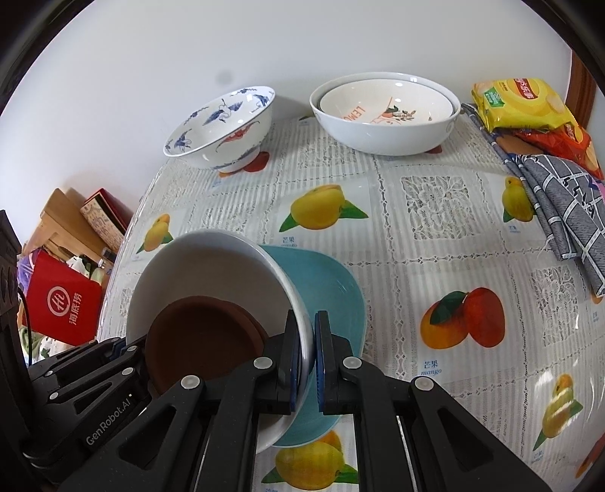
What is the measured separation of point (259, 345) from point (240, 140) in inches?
9.36

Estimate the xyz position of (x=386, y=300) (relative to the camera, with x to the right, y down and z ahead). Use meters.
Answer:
(0.065, 0.034, 0.181)

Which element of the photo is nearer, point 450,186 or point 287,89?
point 450,186

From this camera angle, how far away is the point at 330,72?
0.291m

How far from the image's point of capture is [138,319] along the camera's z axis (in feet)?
0.385

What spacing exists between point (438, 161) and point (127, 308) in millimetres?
449

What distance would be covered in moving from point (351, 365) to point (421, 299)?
0.125 m

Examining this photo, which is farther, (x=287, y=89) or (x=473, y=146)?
(x=287, y=89)

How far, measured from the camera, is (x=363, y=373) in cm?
7.1

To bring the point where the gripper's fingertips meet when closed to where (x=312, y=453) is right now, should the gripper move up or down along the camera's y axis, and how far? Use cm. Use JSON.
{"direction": "down", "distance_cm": 11.5}

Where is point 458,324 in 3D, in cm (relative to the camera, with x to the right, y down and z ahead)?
(12.2, 5.4, 15.5)

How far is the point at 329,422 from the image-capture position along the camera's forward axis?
0.117m

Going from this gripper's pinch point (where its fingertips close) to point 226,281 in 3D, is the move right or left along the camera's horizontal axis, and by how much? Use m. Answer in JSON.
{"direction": "left", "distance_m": 0.051}

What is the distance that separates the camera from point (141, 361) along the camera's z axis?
3.74 inches

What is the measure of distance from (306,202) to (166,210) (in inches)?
9.20

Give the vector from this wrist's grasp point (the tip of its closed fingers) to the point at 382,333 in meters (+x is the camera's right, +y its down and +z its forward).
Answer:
(0.058, 0.022, 0.040)

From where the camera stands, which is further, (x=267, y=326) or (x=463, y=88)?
(x=463, y=88)

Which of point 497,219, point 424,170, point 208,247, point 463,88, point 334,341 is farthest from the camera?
point 463,88

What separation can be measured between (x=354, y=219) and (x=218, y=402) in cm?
19.6

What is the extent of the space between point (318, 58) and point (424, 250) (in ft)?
1.092

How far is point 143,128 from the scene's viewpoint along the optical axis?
35.3 centimetres

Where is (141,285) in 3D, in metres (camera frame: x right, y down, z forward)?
(-0.106, 0.017, 0.121)

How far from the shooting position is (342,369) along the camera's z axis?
75mm

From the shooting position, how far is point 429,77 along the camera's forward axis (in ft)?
0.886

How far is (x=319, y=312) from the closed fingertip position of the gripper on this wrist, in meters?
0.027

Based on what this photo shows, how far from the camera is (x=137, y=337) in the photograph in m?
0.113

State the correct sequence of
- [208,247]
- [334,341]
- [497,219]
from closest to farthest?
1. [334,341]
2. [208,247]
3. [497,219]
